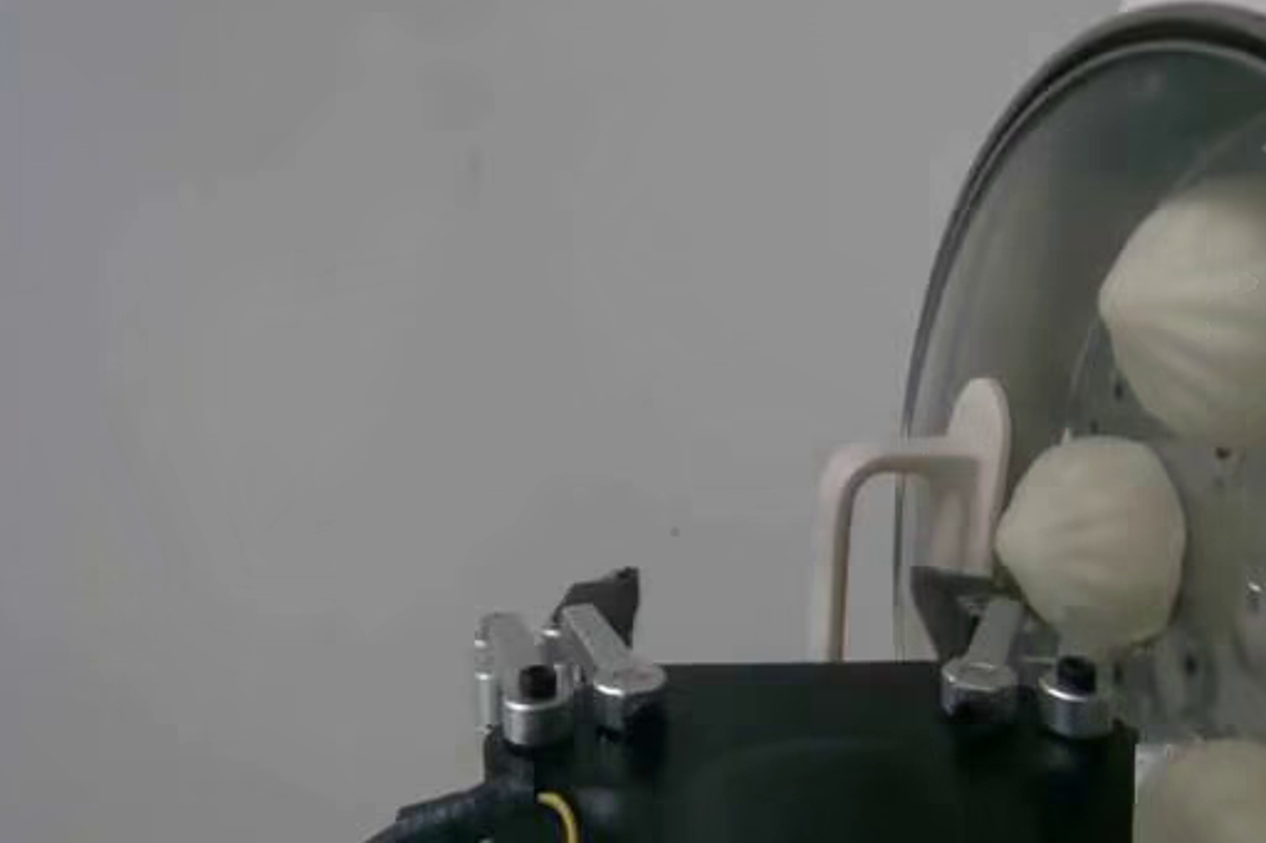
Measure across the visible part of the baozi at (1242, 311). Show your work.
True size ≈ 7.2 cm
Edges: (1242, 176), (1242, 446)
Apparent size = 446 − 176 = 270 px
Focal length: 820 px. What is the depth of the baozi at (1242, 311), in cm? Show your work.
Distance = focal length × true size ÷ apparent size = 820 × 7.2 ÷ 270 = 21.9 cm
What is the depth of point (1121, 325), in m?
0.228
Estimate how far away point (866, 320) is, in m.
0.522
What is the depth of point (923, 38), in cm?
51.0
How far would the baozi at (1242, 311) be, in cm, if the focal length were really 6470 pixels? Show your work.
Distance = focal length × true size ÷ apparent size = 6470 × 7.2 ÷ 270 = 172.5 cm
